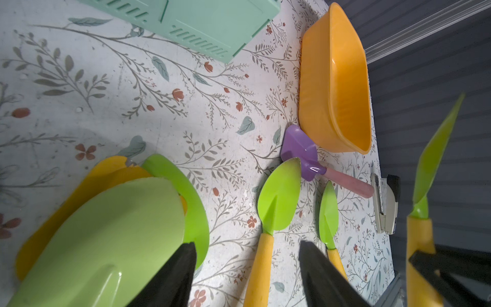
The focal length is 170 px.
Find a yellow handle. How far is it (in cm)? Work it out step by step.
Location: (258, 286)
Edges: (251, 269), (270, 273)
Apparent size = √((270 − 251)² + (273 − 269)²) = 19 px
Real size ≈ 2.1 cm
Distance from the camera = focal length × real size / apparent size = 170 × 2.1 / 19 = 18.8 cm
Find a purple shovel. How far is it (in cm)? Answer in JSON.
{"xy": [299, 146], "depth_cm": 27.8}
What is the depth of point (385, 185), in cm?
46.6
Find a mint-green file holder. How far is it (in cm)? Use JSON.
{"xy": [213, 27], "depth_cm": 16.1}
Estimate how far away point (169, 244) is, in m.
0.126
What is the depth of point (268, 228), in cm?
21.6
